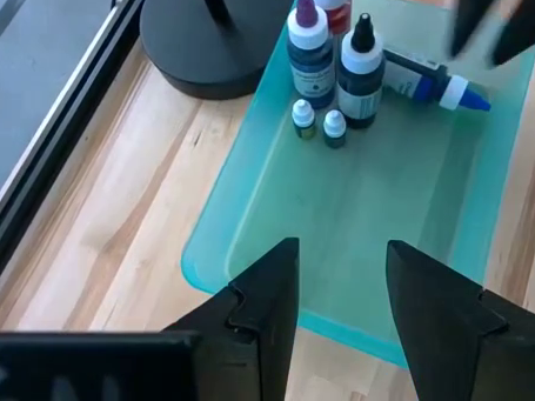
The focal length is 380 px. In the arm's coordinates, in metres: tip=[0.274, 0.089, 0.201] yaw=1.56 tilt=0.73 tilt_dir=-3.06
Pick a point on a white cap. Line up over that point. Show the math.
White cap: at (303, 114)
Where the gripper would land: (350, 312)
Offset right in the image: about -0.032 m
Offset up in the image: about 0.146 m
Image right, in the arm's axes = (cos(yaw), sin(yaw)) = (cos(1.56), sin(1.56)) = (0.011, 1.000)
Image up, in the arm's axes = (-sin(yaw), cos(yaw)) = (-1.000, 0.011)
Move = offset right * image right + offset up * image up = -0.032 * (0.011, 1.000) + 0.146 * (-1.000, 0.011) = (-0.146, -0.030) m
Target = tip + move = (0.274, 0.089) + (-0.146, -0.030) = (0.128, 0.059) m
Length of the move = sqrt((-0.146)^2 + (-0.030)^2) = 0.149 m
Lined up already (within 0.02 m)? 0.149 >= 0.02, so no
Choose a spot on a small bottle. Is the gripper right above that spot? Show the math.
Small bottle: at (361, 65)
Where the gripper would land: (350, 312)
Offset right in the image: about 0.013 m
Offset up in the image: about 0.156 m
Image right, in the arm's axes = (cos(yaw), sin(yaw)) = (cos(1.56), sin(1.56)) = (0.011, 1.000)
Image up, in the arm's axes = (-sin(yaw), cos(yaw)) = (-1.000, 0.011)
Move = offset right * image right + offset up * image up = 0.013 * (0.011, 1.000) + 0.156 * (-1.000, 0.011) = (-0.156, 0.015) m
Target = tip + move = (0.274, 0.089) + (-0.156, 0.015) = (0.118, 0.104) m
Length of the move = sqrt((-0.156)^2 + 0.015^2) = 0.157 m
Lined up (within 0.02 m)? 0.157 >= 0.02, so no
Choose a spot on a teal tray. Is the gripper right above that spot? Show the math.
Teal tray: at (408, 187)
Where the gripper would land: (350, 312)
Offset right in the image: about 0.052 m
Offset up in the image: about 0.099 m
Image right, in the arm's axes = (cos(yaw), sin(yaw)) = (cos(1.56), sin(1.56)) = (0.011, 1.000)
Image up, in the arm's axes = (-sin(yaw), cos(yaw)) = (-1.000, 0.011)
Move = offset right * image right + offset up * image up = 0.052 * (0.011, 1.000) + 0.099 * (-1.000, 0.011) = (-0.098, 0.053) m
Target = tip + move = (0.274, 0.089) + (-0.098, 0.053) = (0.176, 0.142) m
Length of the move = sqrt((-0.098)^2 + 0.053^2) = 0.111 m
Lined up (within 0.02 m)? 0.111 >= 0.02, so no
